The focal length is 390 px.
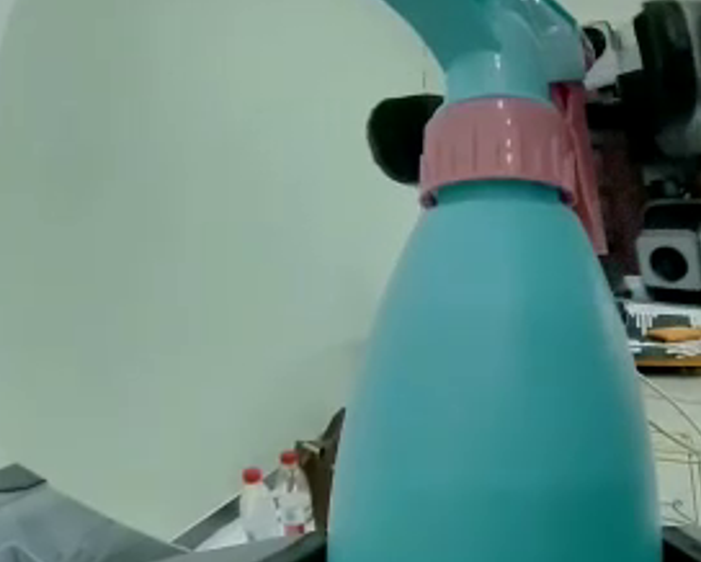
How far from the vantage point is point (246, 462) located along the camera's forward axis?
819mm

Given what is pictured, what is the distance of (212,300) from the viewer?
0.781 meters

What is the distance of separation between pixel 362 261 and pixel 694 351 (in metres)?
3.833

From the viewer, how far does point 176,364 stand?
2.276ft

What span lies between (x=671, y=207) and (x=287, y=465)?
73.9cm

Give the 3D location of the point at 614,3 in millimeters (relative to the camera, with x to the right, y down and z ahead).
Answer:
(1628, -2054, 2057)

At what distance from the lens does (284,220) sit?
985mm

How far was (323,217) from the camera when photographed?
3.746ft

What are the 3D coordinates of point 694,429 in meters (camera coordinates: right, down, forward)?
(2.320, 1.003, 1.840)

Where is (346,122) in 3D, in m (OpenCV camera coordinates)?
(-0.029, -0.500, 1.254)

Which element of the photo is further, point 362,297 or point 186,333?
point 362,297

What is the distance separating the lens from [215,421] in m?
0.759

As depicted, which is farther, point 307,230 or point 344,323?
point 344,323

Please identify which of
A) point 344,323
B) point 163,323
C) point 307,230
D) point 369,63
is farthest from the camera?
point 369,63

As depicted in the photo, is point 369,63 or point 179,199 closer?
point 179,199

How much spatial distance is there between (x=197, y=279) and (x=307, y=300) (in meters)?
0.359

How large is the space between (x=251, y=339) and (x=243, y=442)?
21.8cm

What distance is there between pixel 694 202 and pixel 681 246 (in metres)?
0.022

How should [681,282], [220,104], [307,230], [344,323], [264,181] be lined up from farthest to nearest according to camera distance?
[344,323], [307,230], [264,181], [220,104], [681,282]

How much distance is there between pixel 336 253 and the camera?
3.933ft

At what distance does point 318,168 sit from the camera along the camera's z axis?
1114 millimetres

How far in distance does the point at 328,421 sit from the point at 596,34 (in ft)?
3.647

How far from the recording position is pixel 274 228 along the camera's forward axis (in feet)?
3.127
